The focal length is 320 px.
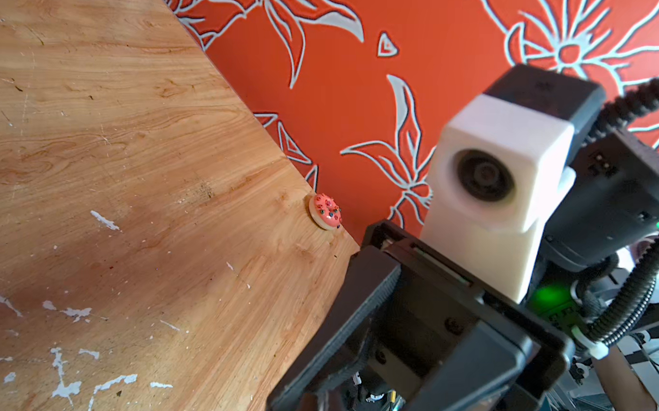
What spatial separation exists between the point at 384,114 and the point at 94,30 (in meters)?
0.48

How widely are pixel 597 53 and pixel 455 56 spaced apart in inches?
7.91

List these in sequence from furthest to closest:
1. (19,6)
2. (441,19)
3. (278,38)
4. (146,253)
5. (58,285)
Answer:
(278,38)
(441,19)
(19,6)
(146,253)
(58,285)

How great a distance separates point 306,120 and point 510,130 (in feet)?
2.04

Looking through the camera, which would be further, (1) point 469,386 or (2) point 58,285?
(2) point 58,285

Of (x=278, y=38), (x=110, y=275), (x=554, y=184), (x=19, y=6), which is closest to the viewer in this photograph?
(x=554, y=184)

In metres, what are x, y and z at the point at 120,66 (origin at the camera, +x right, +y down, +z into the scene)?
(-0.288, -0.178, 0.444)

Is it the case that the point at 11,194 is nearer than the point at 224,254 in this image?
Yes

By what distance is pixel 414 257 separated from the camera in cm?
15.9

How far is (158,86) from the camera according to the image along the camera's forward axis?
0.48m

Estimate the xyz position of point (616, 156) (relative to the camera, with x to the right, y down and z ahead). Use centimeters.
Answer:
(13.1, -2.0, 15.5)

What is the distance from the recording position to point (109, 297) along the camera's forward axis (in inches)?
10.91

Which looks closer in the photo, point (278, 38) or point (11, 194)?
point (11, 194)

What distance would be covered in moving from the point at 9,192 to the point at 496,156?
1.185 feet

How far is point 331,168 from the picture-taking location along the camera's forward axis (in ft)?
2.34

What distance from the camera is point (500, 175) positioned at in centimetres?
10.6

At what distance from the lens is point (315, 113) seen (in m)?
0.69

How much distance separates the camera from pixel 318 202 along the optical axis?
23.10 inches

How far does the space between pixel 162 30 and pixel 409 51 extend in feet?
1.42

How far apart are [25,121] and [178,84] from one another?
0.24 m

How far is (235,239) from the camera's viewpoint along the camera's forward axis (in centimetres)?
42.6

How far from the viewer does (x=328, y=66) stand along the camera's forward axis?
2.124 ft

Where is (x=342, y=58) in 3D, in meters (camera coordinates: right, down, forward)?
(0.024, -0.259, 0.635)
